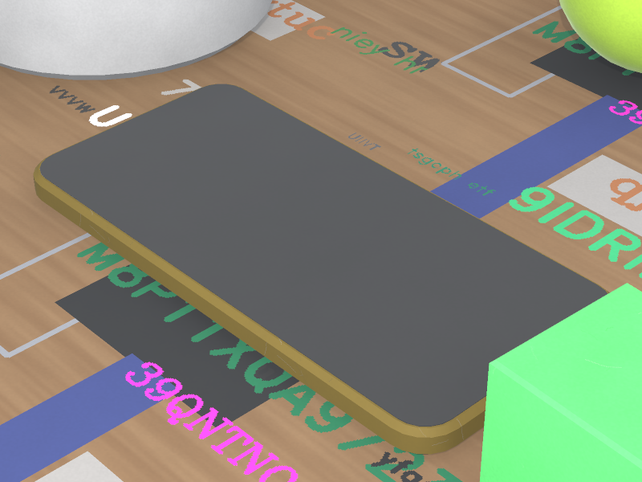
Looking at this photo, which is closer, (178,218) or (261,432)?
(261,432)

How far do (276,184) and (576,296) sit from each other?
0.299 feet

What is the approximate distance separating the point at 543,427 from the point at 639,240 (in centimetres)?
12.5

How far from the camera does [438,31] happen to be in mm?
517

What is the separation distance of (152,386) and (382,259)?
7.0cm

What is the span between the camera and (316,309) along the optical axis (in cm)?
38.1

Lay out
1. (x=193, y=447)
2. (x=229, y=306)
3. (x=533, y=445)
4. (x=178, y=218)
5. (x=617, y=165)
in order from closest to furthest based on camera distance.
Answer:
(x=533, y=445)
(x=193, y=447)
(x=229, y=306)
(x=178, y=218)
(x=617, y=165)

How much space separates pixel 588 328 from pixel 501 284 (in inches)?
2.73

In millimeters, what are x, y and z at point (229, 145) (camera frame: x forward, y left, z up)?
(443, 26, 27)

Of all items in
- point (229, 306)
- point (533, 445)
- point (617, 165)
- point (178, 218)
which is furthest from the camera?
point (617, 165)

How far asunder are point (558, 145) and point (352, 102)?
0.215 feet

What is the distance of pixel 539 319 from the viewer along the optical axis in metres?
0.378

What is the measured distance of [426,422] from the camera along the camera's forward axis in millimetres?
348

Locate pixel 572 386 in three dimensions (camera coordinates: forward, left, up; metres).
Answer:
(0.307, -0.050, -0.029)

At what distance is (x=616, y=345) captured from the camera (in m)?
0.317

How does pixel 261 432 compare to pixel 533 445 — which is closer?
pixel 533 445

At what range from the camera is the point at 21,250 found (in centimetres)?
41.6

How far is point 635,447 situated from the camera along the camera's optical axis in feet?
0.959

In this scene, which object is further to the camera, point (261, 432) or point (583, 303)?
point (583, 303)

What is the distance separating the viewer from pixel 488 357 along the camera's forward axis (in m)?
0.367

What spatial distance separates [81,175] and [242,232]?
53 millimetres

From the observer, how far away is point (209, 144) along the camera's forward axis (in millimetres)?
444

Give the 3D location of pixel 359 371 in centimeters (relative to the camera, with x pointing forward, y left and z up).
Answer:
(36.2, -0.9, -3.0)
